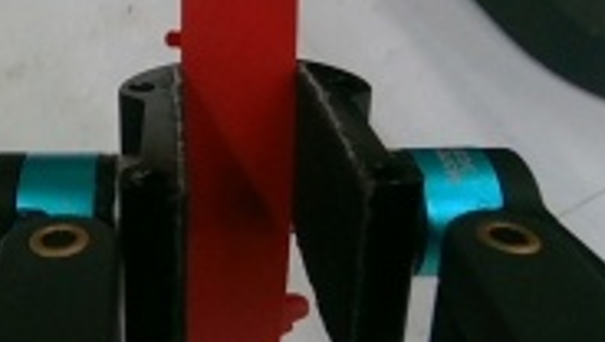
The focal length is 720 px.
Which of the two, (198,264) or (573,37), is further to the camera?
(573,37)

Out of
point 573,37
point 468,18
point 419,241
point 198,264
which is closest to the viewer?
point 419,241

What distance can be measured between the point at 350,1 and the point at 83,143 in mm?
119

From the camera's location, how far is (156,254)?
7.9 cm

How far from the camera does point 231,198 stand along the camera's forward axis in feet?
0.345

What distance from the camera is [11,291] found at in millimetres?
60

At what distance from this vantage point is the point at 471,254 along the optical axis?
2.81 inches

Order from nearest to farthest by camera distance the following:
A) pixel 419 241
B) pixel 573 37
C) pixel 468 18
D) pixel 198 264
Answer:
pixel 419 241
pixel 198 264
pixel 573 37
pixel 468 18

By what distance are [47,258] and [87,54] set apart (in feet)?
0.728

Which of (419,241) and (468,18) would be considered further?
(468,18)

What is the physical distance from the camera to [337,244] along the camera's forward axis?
87 millimetres

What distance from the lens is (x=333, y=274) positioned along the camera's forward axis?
0.089 meters

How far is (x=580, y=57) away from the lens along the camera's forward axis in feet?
0.874

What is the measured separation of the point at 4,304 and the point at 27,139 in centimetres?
21.3

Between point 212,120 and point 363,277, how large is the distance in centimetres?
3.1

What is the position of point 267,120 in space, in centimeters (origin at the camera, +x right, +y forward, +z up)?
(-0.5, 10.0, 0.7)

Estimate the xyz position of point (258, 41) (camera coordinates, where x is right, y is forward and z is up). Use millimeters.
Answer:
(-6, 94, 17)

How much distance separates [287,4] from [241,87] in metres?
0.013

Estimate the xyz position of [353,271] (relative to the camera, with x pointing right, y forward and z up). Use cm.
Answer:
(0.5, 8.3, -1.1)

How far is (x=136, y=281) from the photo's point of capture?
0.261 ft

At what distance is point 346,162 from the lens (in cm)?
8.3

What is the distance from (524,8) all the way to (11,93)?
19.3 centimetres
